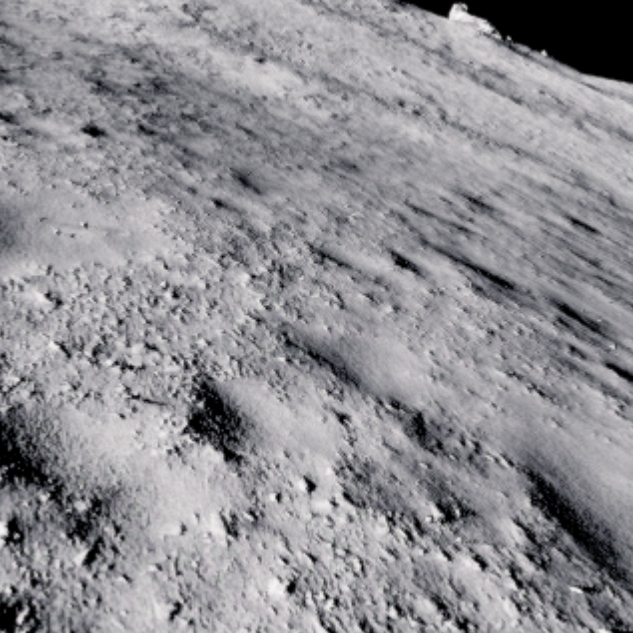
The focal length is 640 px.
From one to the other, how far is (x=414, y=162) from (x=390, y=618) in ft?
44.2

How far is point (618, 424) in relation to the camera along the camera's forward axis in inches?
187

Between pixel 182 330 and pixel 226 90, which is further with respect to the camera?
pixel 226 90

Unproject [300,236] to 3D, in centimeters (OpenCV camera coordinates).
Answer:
(-19, -79, 664)

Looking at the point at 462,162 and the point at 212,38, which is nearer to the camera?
the point at 462,162

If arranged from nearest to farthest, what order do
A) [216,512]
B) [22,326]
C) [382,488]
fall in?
[216,512], [382,488], [22,326]

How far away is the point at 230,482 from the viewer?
2.83m

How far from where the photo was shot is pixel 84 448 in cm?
274

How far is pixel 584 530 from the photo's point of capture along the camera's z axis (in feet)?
11.1

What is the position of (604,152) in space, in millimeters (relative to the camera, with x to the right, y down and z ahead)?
(11514, -6476, 28275)

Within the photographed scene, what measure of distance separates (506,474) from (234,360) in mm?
1690

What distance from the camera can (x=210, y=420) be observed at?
127 inches

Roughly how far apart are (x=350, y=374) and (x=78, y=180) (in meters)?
3.49

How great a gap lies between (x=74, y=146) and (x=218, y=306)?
3.69 metres

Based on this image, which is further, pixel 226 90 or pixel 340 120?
pixel 340 120

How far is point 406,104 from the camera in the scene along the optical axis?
956 inches

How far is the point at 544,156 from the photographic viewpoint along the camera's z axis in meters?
23.5

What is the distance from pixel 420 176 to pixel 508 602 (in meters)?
11.6

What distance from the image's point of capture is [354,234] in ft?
24.3

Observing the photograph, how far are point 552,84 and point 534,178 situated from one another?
28148 millimetres

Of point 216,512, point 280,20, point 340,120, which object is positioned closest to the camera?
point 216,512

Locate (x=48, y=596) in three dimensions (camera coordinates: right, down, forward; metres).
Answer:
(-0.92, 0.96, 2.02)

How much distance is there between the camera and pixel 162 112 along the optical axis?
10497 mm
